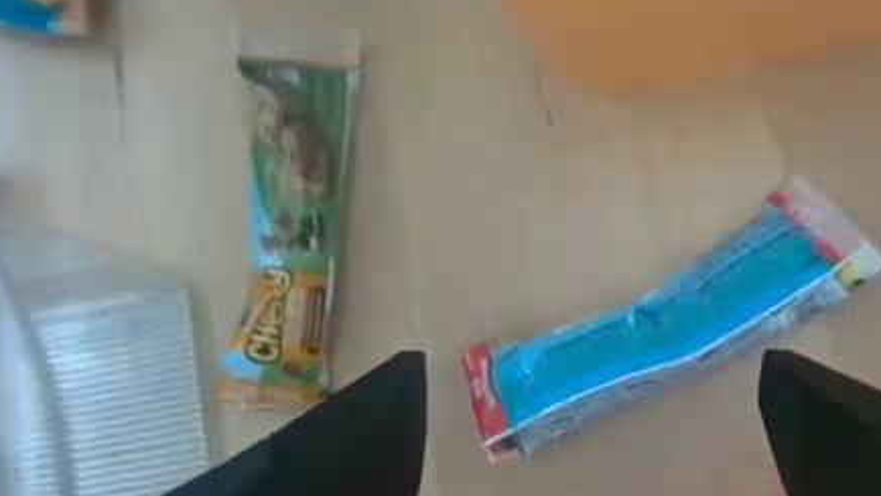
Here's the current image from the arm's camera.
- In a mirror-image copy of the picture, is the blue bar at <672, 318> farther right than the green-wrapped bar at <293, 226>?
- No.
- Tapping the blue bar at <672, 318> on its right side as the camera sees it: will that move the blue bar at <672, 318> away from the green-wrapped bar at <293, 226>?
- No.
